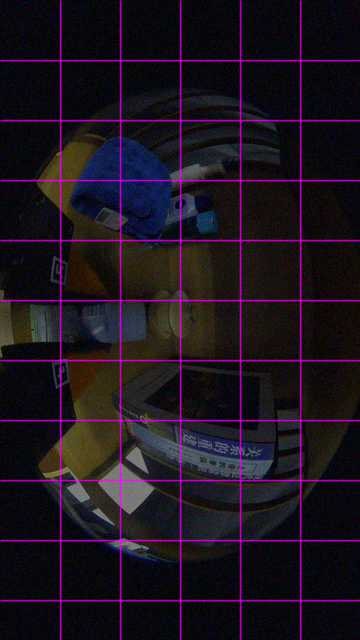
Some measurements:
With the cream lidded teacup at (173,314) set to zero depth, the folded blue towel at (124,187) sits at -13 cm.
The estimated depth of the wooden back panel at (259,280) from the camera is 27 cm.
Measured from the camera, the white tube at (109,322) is 12 cm away.
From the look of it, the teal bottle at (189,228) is 28 cm from the camera.
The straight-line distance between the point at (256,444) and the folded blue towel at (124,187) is 33 cm.
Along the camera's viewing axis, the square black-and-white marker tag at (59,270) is 6 cm out.
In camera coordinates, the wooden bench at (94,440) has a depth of 17 cm.
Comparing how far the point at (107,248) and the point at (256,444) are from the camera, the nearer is the point at (256,444).
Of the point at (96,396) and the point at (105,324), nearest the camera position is the point at (105,324).
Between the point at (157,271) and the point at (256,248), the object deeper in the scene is the point at (157,271).
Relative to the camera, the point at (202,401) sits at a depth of 18 cm.
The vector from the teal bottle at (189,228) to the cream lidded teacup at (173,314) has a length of 17 cm.
